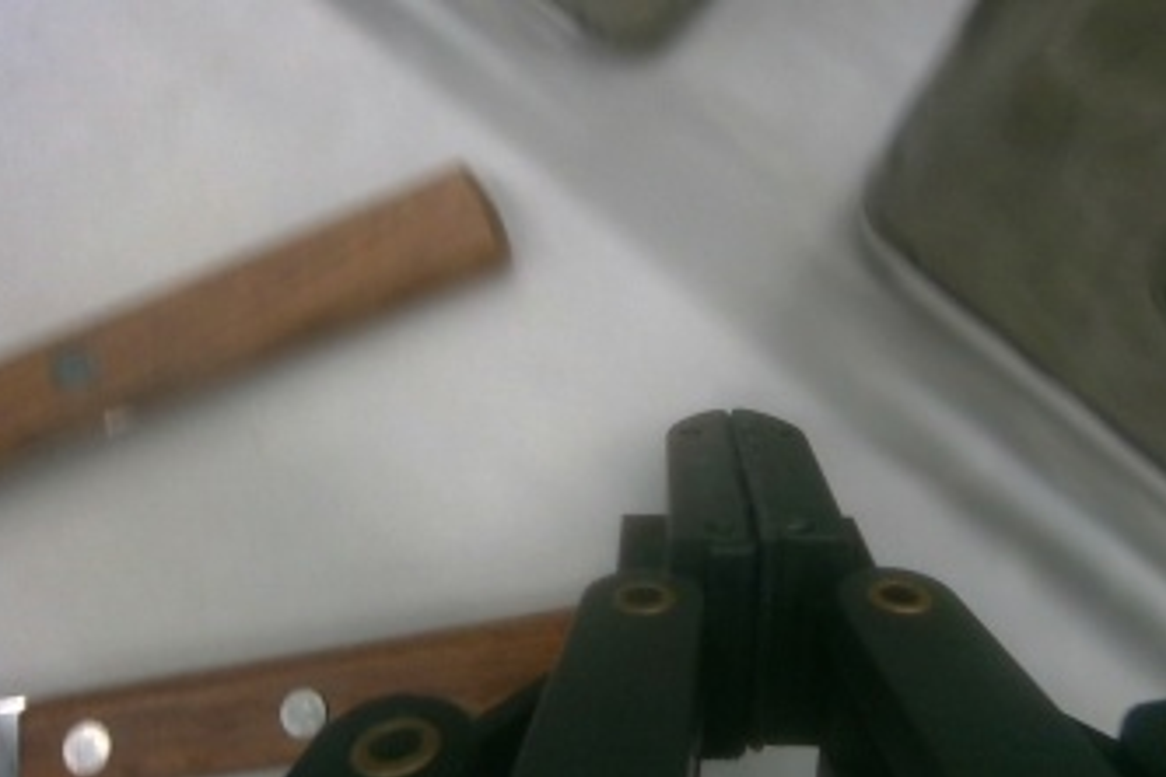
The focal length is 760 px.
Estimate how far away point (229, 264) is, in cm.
10.7
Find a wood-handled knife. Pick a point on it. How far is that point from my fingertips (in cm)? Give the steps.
Where the fingertips would meet: pixel (720, 478), depth ≈ 11.2 cm
Wood-handled knife: pixel (232, 719), depth ≈ 10.2 cm
Forward = object depth - fingertip depth = 10.2 - 11.2 = -1.0 cm
Right of the fingertips ≈ -6.7 cm
Down from the fingertips ≈ 3.2 cm
Straight-line distance = √(forward² + right² + down²) = √((-1.0)² + (-6.7)² + 3.2²) = 7.5 cm
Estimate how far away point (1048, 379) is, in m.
0.116
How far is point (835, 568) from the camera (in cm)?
7.6
